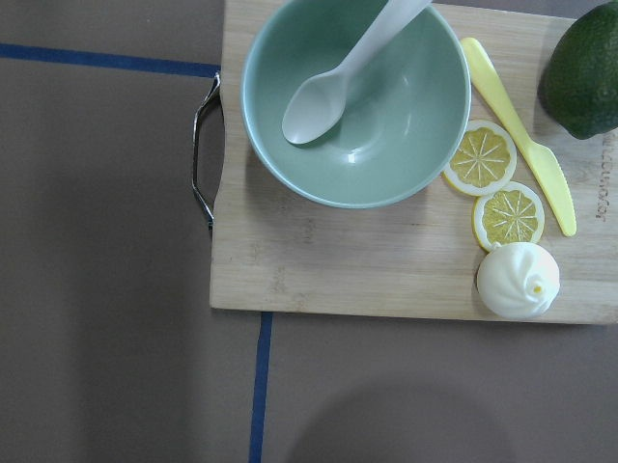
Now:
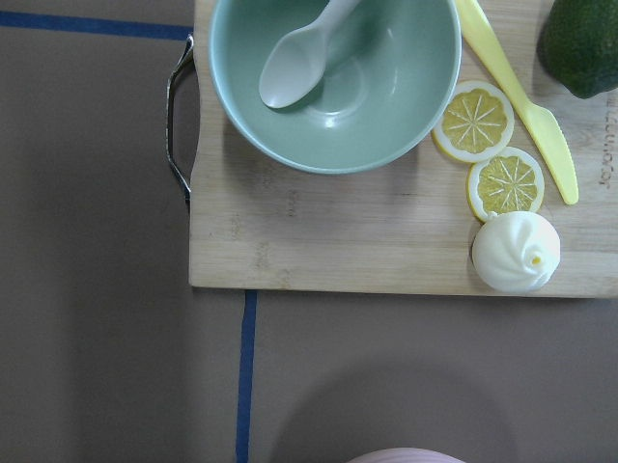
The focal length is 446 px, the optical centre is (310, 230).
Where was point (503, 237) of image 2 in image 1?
[506, 267]
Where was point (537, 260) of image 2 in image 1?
[538, 289]
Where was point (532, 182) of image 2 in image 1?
[533, 215]
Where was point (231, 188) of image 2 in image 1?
[251, 216]
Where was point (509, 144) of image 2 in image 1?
[512, 179]
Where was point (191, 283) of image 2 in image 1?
[211, 304]
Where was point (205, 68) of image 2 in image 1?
[231, 104]
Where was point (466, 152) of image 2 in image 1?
[472, 186]
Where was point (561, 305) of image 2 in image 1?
[560, 330]
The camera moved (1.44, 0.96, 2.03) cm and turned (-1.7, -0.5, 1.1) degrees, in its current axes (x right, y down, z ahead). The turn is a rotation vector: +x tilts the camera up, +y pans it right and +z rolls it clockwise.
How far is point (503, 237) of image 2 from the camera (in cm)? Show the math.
In image 1: (506, 267)
Lens distortion: small
Without the rotation = (506, 267) rotated by (1.7, 0.5, -1.1) degrees = (511, 250)
Shift in y = 250 - 237 = 13 px
Pixels from centre = 250 - 230 = 20 px
Depth = (focal length · move down - pixels from centre · move ahead) / shift = (446 · 0.96 - 20 · 2.03) / 13 = (428.16 - 40.6) / 13 = 387.56 / 13 = 29.8 cm
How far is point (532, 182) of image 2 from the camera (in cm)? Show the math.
In image 1: (533, 215)
Lens distortion: small
Without the rotation = (533, 215) rotated by (1.7, 0.5, -1.1) degrees = (538, 197)
Shift in y = 197 - 182 = 15 px
Pixels from centre = 197 - 230 = -33 px
Depth = (focal length · move down - pixels from centre · move ahead) / shift = (446 · 0.96 - (-33) · 2.03) / 15 = (428.16 - (-66.99)) / 15 = 495.15 / 15 = 33.0 cm
